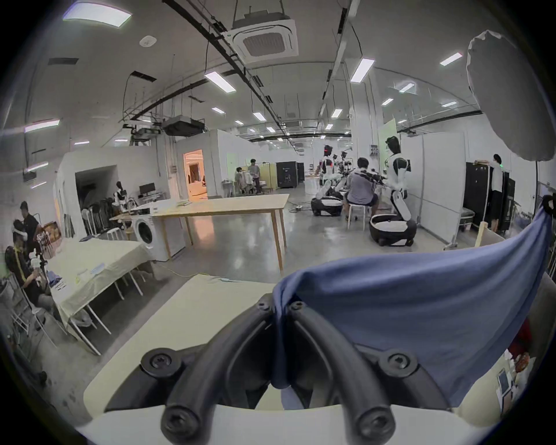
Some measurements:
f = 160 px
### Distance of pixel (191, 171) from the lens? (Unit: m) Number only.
6.58

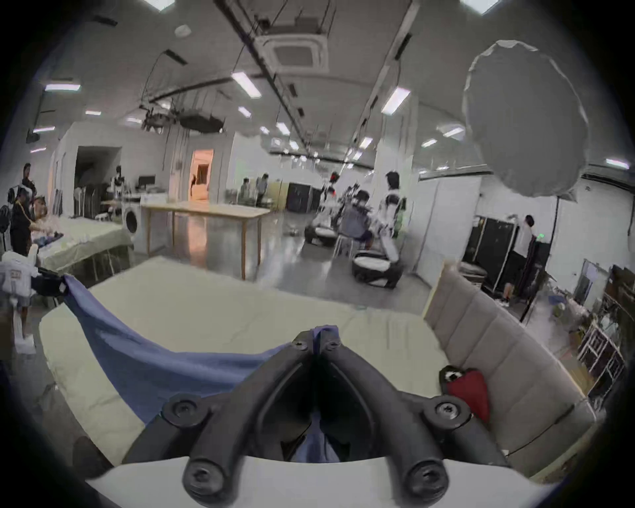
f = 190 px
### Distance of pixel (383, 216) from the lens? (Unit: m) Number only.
2.24

